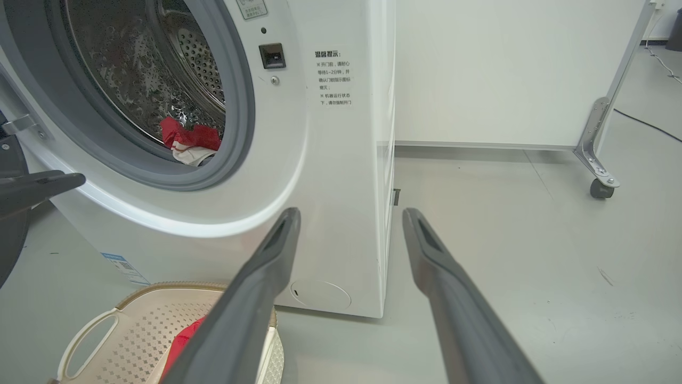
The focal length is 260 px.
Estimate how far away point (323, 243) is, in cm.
35.2
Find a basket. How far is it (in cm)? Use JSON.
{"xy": [167, 305], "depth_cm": 44.2}
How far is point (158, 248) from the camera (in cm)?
44.5
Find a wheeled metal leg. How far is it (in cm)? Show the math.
Location: (600, 191)
Edge pixels: (590, 112), (600, 197)
Apparent size = √((600 - 590)² + (197 - 112)²) = 86 px
Physical size ≈ 23.2 cm
Distance = focal length · physical size / apparent size = 260 · 23.2 / 86 = 70.1 cm
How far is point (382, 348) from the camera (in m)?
0.45
